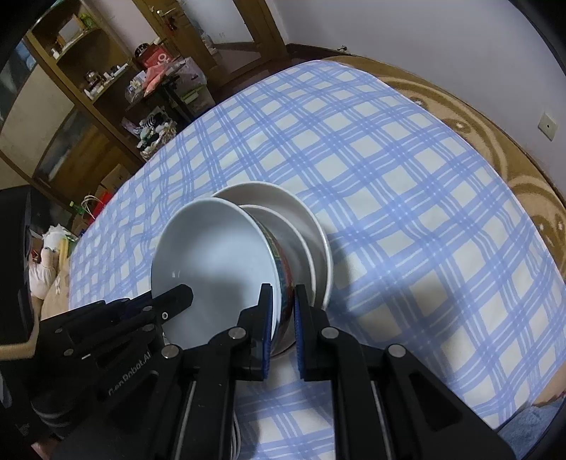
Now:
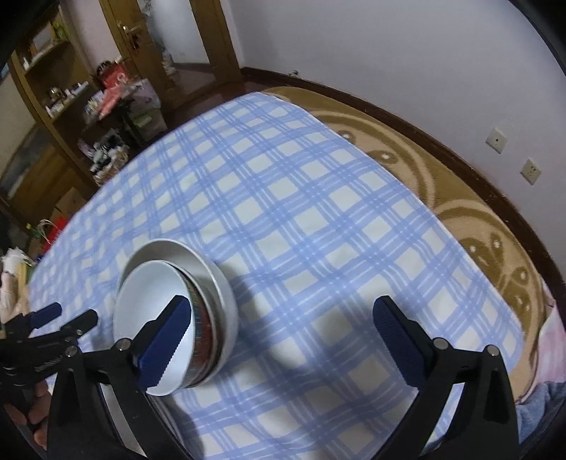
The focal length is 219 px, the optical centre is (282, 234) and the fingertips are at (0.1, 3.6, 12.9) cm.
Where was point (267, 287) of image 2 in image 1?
[361, 247]
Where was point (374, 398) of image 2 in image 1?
[460, 376]
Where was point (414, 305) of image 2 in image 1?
[501, 276]
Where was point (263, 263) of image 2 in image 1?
[353, 221]
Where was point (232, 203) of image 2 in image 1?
[313, 160]
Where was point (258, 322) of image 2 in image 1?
[350, 286]
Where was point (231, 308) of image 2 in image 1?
[329, 266]
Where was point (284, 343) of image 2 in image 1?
[380, 310]
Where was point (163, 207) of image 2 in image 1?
[230, 166]
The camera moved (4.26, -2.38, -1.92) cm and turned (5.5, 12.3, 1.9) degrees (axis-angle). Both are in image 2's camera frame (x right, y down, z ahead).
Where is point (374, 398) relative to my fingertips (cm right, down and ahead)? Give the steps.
In image 1: (460, 376)
Lens distortion: too large to triangulate
Depth by eye ≈ 14.0 cm
Right of the camera ≈ 8.1 cm
Down from the camera ≈ 14.5 cm
From the fingertips = (right, down, depth) - fingertips = (8.1, 14.5, 14.0) - (0.1, 3.6, 12.9) = (8.0, 10.9, 1.1) cm
Between the fingers? no
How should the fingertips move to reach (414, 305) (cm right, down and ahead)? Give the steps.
In image 1: (501, 276)
Lens distortion: too large to triangulate
Depth by eye ≈ 17.3 cm
Right of the camera ≈ 12.6 cm
Down from the camera ≈ 6.8 cm
From the fingertips = (right, down, depth) - fingertips = (12.6, 6.8, 17.3) - (0.1, 3.6, 12.9) = (12.5, 3.2, 4.4) cm
Between the fingers? no
